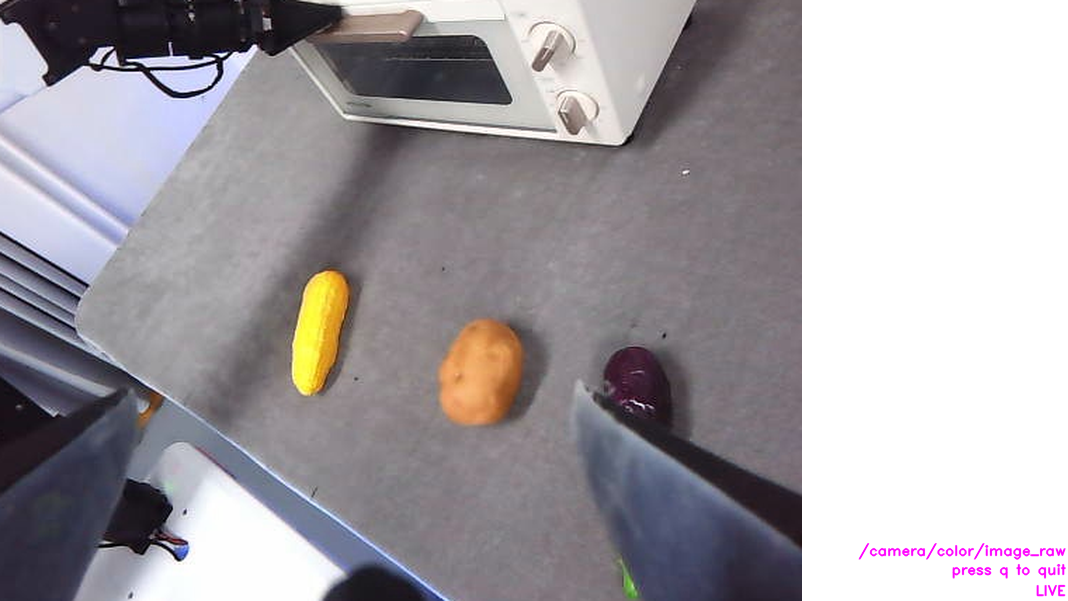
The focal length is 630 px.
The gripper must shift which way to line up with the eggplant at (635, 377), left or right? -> right
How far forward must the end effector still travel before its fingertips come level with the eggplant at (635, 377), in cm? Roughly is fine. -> 28
